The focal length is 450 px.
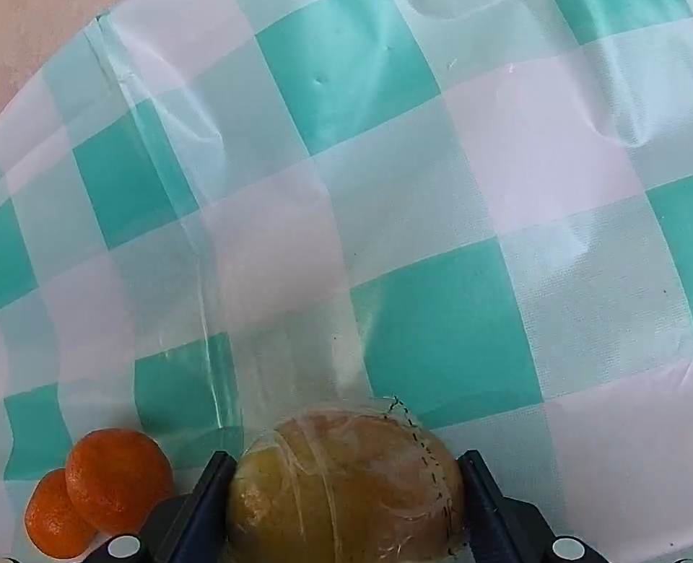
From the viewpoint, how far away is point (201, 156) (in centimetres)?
17.9

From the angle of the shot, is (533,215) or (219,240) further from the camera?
(219,240)

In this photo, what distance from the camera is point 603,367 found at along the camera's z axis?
0.399 ft

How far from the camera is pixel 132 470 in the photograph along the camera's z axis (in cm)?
13.6

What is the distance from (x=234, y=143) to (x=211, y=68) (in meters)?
0.035

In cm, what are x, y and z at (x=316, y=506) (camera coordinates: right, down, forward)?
(-0.6, 4.7, 8.5)

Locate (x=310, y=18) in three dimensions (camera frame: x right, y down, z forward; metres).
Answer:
(-0.014, -0.104, 0.152)

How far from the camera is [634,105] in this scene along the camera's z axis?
4.89 inches

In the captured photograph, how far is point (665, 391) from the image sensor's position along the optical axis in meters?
0.108

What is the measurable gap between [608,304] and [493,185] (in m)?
0.055

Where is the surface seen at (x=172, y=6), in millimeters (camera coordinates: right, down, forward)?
(-73, -122, 155)

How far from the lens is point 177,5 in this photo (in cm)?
15.4

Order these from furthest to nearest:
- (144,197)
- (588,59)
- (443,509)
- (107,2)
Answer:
1. (107,2)
2. (144,197)
3. (588,59)
4. (443,509)

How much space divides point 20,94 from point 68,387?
0.535 feet

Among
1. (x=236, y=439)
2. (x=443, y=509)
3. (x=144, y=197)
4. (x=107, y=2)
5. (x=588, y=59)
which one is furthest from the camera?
(x=107, y=2)

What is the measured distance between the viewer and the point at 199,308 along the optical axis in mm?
190

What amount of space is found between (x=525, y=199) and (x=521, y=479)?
0.296 feet

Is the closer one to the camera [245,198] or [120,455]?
[120,455]

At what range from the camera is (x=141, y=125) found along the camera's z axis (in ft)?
0.574

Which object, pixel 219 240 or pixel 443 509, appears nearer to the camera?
pixel 443 509

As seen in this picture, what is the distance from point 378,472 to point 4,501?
24.5 cm

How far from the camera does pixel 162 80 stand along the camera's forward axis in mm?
168

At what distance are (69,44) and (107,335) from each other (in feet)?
0.494
